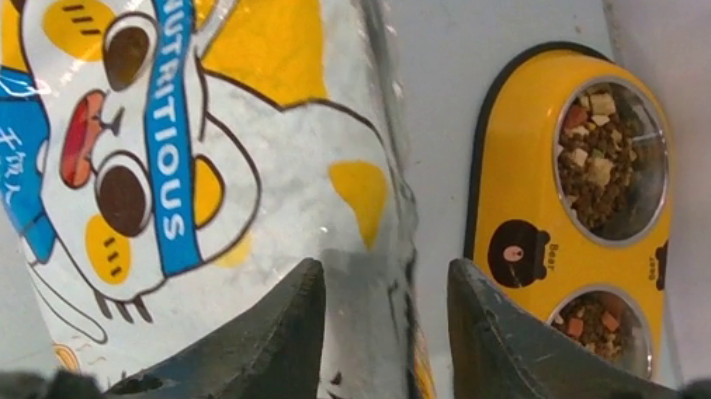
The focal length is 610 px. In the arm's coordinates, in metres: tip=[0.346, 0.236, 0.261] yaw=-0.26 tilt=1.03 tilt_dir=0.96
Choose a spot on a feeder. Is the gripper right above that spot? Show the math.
Feeder: at (523, 162)
Going straight down, the gripper lands at: (380, 269)
Gap right in the picture ≈ 0.243 m
Gap up in the picture ≈ 0.060 m
Picture right, in the arm's axes = (cos(yaw), sin(yaw)) = (cos(-0.26), sin(-0.26)) = (0.966, -0.257)
Picture up, in the arm's axes = (-sin(yaw), cos(yaw)) = (0.257, 0.966)
Move = gap right × picture right + gap up × picture up = 0.243 × (0.966, -0.257) + 0.060 × (0.257, 0.966) = (0.250, -0.004) m
New position = tip + move = (0.346, 0.236) + (0.250, -0.004) = (0.596, 0.232) m
Distance to move = √(0.250² + (-0.004)²) = 0.250 m
Lined up (within 0.02 m)? 0.250 ≥ 0.02, so no
